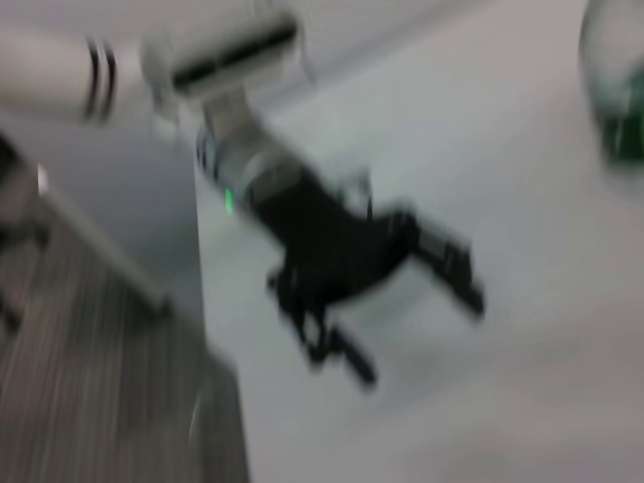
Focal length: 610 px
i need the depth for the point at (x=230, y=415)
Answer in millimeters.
about 1541 mm
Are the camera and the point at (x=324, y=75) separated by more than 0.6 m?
yes
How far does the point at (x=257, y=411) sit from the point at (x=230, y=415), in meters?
about 1.170 m
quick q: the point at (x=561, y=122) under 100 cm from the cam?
yes
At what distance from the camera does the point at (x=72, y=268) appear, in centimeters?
about 248.5 cm
